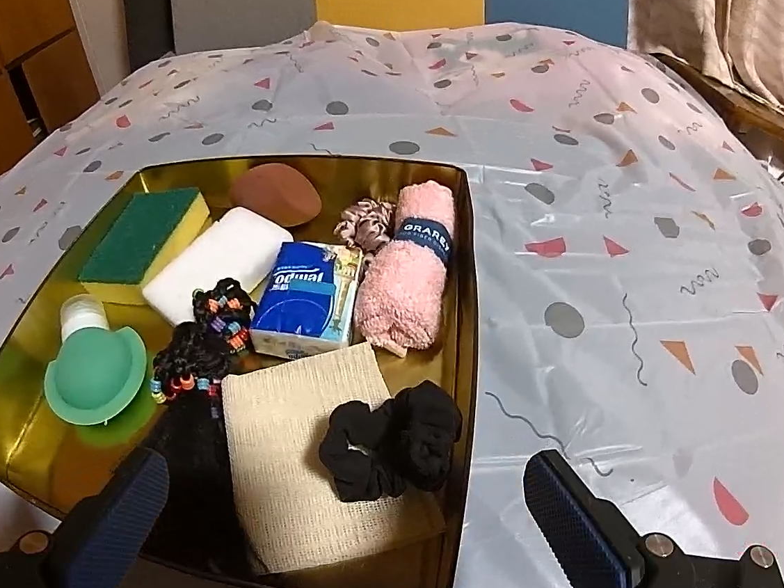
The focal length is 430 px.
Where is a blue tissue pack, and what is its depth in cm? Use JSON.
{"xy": [307, 303], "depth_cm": 23.5}
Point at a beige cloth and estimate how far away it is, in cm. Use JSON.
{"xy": [300, 451], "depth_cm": 19.3}
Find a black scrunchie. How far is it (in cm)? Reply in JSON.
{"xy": [394, 442], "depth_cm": 17.4}
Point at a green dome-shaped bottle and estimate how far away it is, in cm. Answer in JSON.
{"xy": [94, 372], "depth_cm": 22.3}
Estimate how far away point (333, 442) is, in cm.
17.7
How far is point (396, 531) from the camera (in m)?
0.17
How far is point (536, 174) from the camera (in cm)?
37.0
